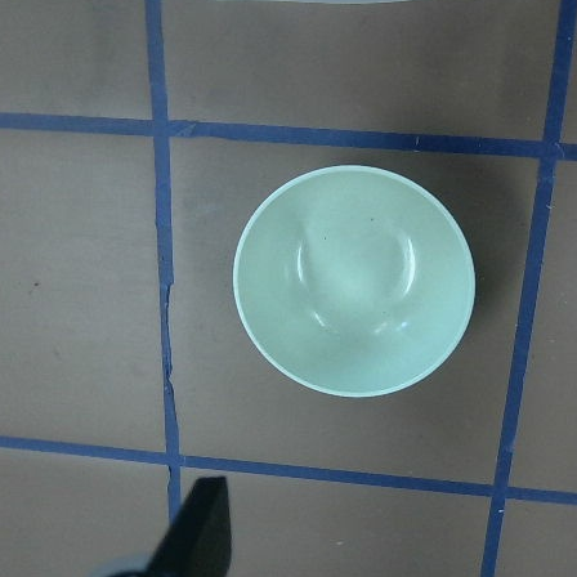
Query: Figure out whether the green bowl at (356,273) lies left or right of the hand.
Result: Left.
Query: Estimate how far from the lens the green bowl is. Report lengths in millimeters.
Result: Looks like 385 millimetres.
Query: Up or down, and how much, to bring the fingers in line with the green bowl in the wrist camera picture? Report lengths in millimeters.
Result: Should be 30 millimetres up.
